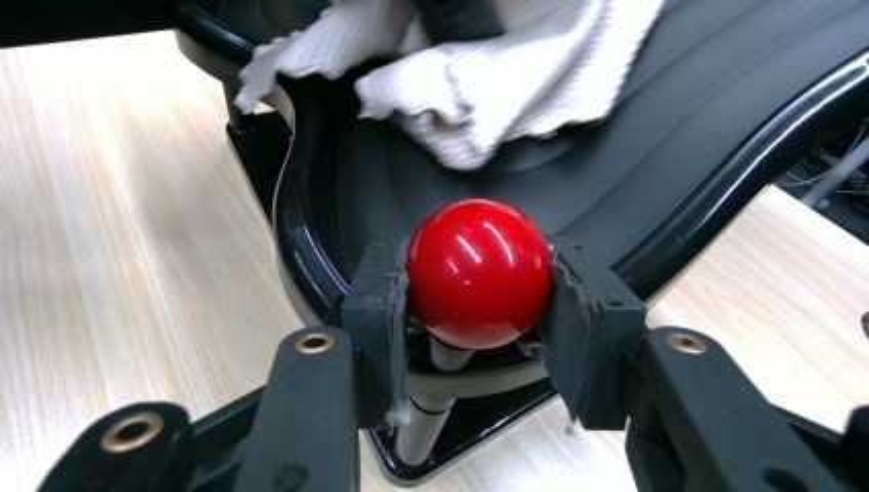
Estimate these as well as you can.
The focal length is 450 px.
Does moving the red ball to where the white waffle-textured cloth near (474,95) is mean moving it farther from the camera or closer to the camera? farther
To be placed on the red ball, does the white waffle-textured cloth near (474,95) have to go down or up in the frame? down
Is the red ball narrower than a width of 1.8 in? yes
